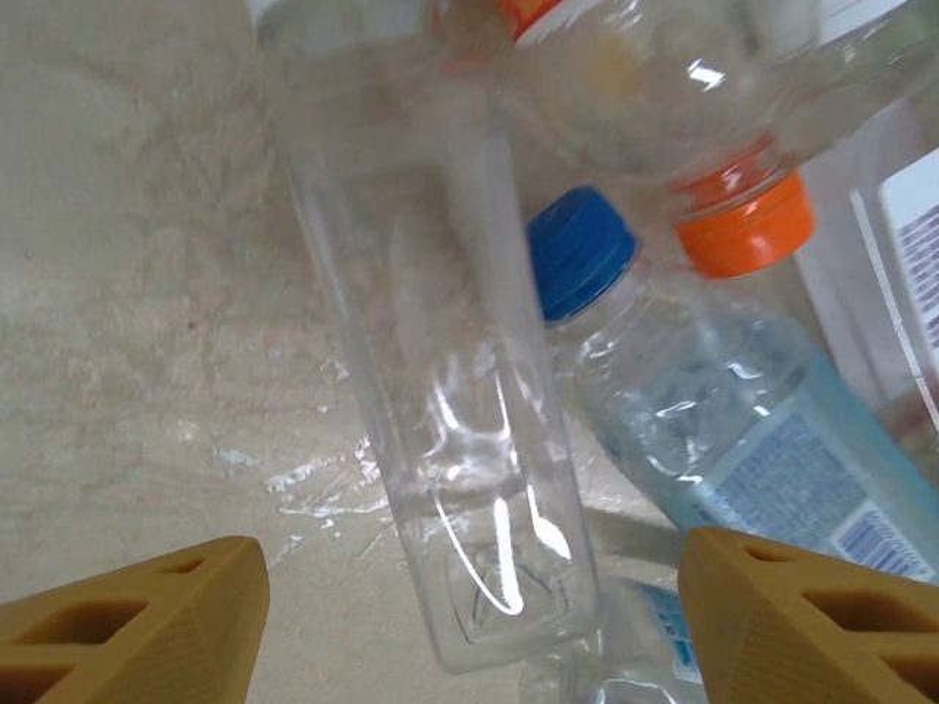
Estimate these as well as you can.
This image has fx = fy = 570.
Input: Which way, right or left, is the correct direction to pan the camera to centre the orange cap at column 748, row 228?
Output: Right
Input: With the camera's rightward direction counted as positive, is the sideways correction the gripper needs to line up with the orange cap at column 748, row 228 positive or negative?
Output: Positive
